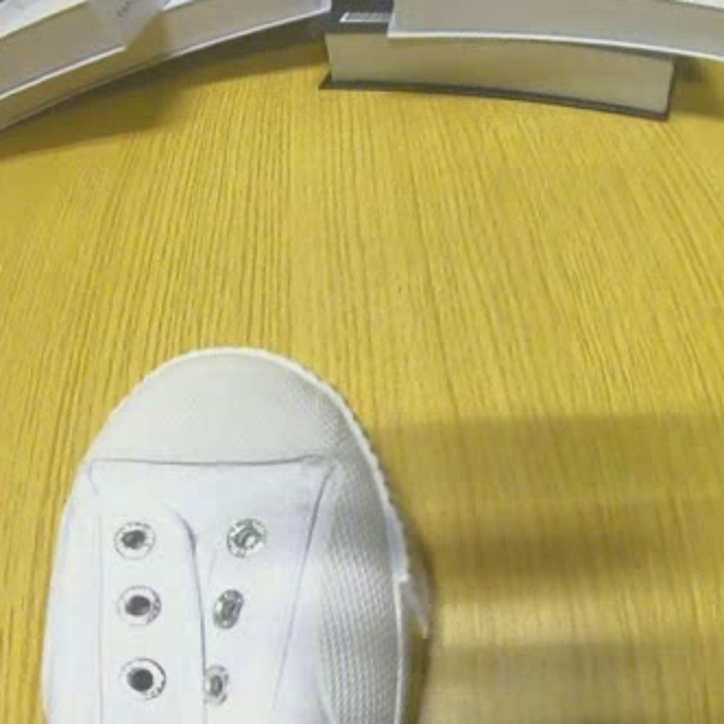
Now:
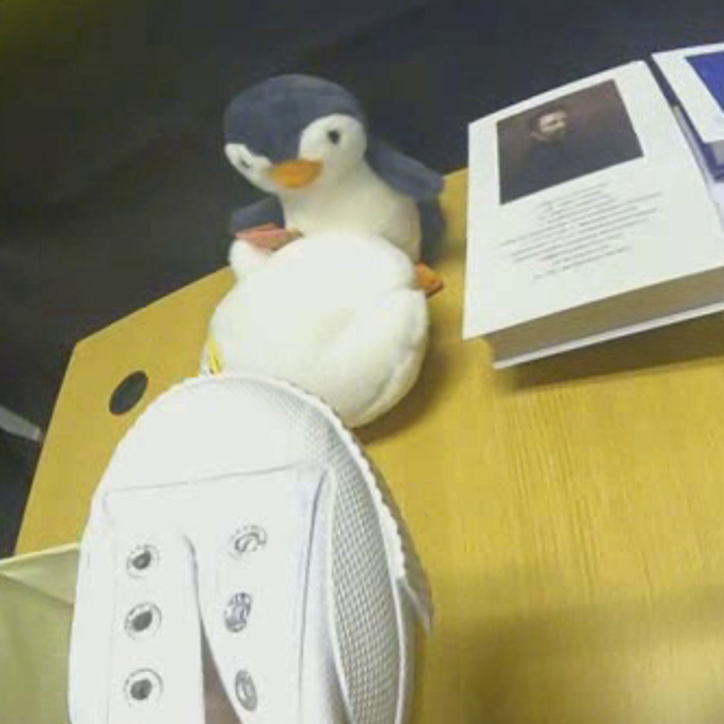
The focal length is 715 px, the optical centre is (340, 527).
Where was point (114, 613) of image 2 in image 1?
moved
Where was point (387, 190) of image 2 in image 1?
out of view
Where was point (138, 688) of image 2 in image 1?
moved
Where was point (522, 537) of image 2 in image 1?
out of view
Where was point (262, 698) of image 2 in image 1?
moved
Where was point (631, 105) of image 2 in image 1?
out of view
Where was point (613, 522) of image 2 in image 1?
out of view
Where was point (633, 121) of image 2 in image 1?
out of view
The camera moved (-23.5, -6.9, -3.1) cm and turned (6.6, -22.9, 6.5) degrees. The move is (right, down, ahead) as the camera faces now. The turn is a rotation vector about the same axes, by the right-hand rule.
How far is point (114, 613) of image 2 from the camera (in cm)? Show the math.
In image 1: it moved, so can't triangulate
Depth ≈ 15.4 cm
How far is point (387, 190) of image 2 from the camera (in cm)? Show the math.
In image 1: out of view, so can't triangulate
Depth ≈ 47.5 cm
